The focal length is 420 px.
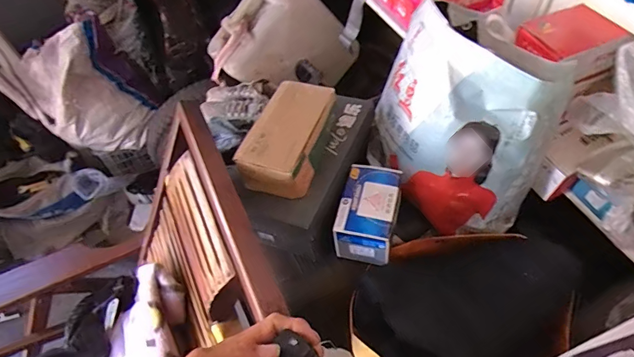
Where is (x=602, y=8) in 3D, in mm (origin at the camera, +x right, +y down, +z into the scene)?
(429, -255, 631)

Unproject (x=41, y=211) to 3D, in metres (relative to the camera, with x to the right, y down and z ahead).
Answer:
(-0.790, 0.095, 1.205)

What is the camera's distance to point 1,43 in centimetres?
84.5

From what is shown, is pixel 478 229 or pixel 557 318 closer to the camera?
pixel 557 318

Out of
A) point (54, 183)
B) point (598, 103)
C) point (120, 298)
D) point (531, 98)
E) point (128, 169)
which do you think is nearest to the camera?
point (531, 98)

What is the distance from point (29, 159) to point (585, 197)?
1.37m

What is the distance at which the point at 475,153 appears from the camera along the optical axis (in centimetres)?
61.4

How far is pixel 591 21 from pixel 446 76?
26.1 cm

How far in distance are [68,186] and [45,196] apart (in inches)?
3.24

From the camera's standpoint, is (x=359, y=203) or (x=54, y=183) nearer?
(x=359, y=203)

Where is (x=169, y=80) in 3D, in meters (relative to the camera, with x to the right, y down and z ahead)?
(-0.431, -0.286, 1.231)

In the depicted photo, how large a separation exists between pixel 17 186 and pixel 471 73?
131.3cm

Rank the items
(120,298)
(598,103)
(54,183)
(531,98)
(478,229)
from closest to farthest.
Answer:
(531,98) < (598,103) < (478,229) < (120,298) < (54,183)

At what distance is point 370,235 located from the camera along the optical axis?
24.33 inches

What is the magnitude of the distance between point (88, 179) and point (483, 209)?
105.1 centimetres

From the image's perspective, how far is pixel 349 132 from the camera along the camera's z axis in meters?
0.71

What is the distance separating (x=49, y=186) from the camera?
4.011 ft

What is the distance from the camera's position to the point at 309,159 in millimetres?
636

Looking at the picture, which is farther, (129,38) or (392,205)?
(129,38)

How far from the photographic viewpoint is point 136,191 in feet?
4.25

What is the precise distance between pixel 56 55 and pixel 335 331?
0.93 meters

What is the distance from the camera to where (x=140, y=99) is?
1198 millimetres

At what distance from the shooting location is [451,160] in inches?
24.76
